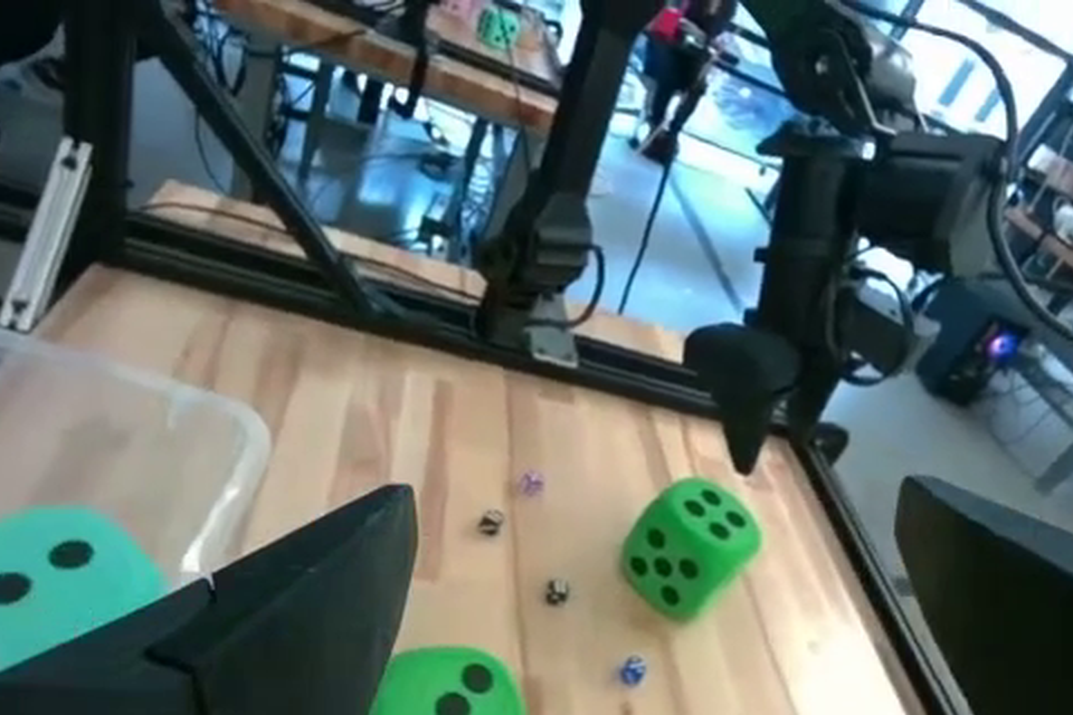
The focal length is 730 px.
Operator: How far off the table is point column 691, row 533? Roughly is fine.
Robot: 8cm.
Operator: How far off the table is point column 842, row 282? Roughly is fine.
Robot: 28cm.
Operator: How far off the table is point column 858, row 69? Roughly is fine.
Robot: 39cm.
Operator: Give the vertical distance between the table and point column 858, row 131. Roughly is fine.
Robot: 36cm.
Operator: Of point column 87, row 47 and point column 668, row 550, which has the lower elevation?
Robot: Point column 668, row 550.
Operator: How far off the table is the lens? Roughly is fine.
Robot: 41cm.
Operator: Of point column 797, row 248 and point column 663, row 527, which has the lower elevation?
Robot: Point column 663, row 527.
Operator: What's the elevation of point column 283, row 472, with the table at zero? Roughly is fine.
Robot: 0cm.
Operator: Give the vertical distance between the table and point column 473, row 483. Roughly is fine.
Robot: 0cm.
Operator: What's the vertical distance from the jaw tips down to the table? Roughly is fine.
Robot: 34cm.
